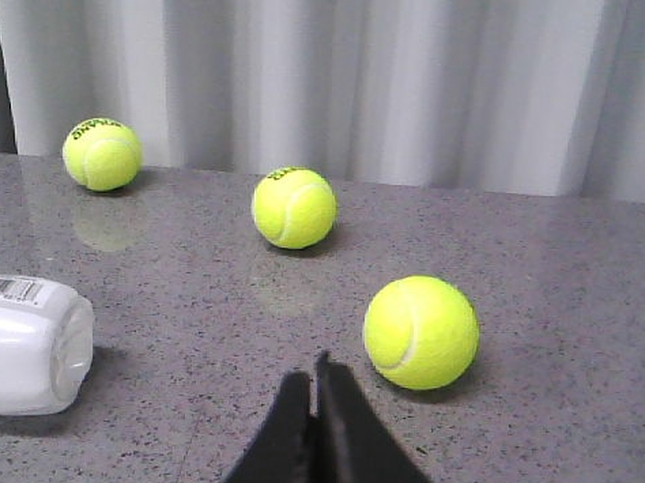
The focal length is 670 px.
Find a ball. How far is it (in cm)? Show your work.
Location: (419, 334)
Opposite edges: (362, 332), (479, 332)
Size in pixels = 479 - 362 = 117 px
Actual size ≈ 6.7 cm
Distance = focal length * actual size / size in pixels = 670 * 6.7 / 117 = 38.4 cm
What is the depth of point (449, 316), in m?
0.374
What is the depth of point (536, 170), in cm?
67.2
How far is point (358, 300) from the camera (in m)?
0.483
